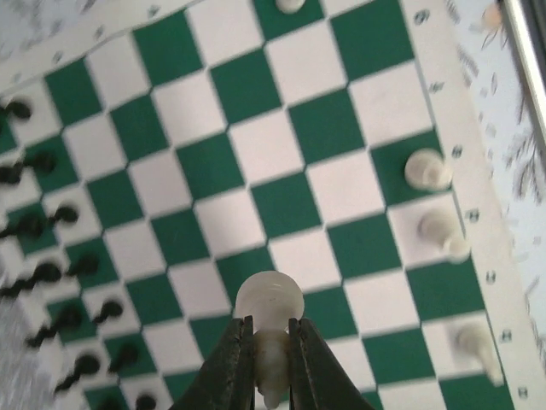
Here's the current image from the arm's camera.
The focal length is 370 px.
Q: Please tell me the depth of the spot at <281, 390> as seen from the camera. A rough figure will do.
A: 81 millimeters.
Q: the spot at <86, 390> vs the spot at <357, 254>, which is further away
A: The spot at <86, 390>.
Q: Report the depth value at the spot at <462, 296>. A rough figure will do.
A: 217 millimeters.
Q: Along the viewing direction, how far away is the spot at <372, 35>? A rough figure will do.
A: 199 millimeters.
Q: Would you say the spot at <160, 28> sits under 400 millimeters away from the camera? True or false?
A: True.
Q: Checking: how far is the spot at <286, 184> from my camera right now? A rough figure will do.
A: 223 millimeters.
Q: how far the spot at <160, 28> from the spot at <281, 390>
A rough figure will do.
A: 212 millimeters.
